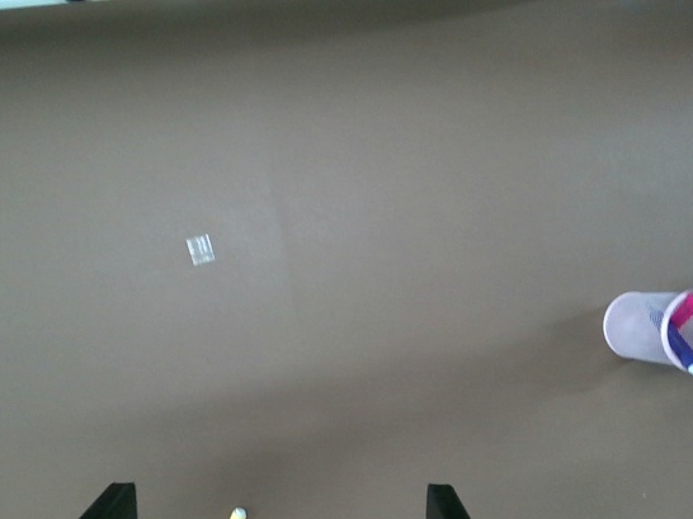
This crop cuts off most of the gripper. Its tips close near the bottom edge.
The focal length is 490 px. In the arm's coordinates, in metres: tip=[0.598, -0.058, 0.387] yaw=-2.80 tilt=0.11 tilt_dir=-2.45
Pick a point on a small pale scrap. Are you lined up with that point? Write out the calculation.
Small pale scrap: pixel (201, 250)
Spot straight below the gripper: (268, 348)
Offset right in the image ≈ -0.072 m
Offset up in the image ≈ 0.111 m
Image right, in the arm's axes = (cos(yaw), sin(yaw)) = (cos(-2.80), sin(-2.80)) = (-0.942, -0.335)
Image up, in the arm's axes = (-sin(yaw), cos(yaw)) = (0.335, -0.942)
Move = offset right × image right + offset up × image up = -0.072 × (-0.942, -0.335) + 0.111 × (0.335, -0.942) = (0.105, -0.080) m
New position = tip + move = (0.598, -0.058) + (0.105, -0.080) = (0.703, -0.138) m
Length of the move = √(0.105² + (-0.080)²) = 0.132 m
Lined up (within 0.02 m)? 0.132 ≥ 0.02, so no
